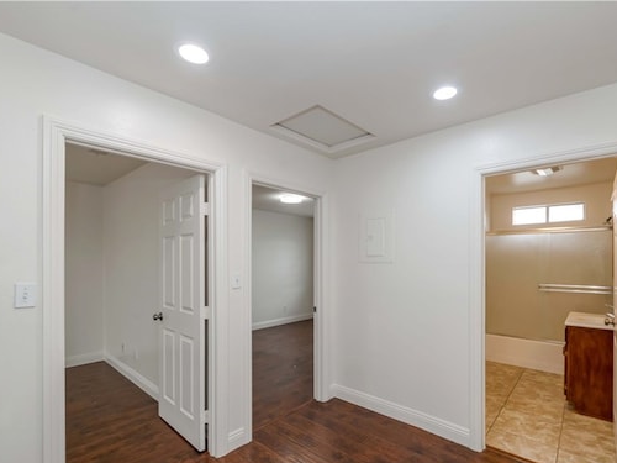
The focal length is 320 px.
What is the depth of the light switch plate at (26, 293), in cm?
154.0
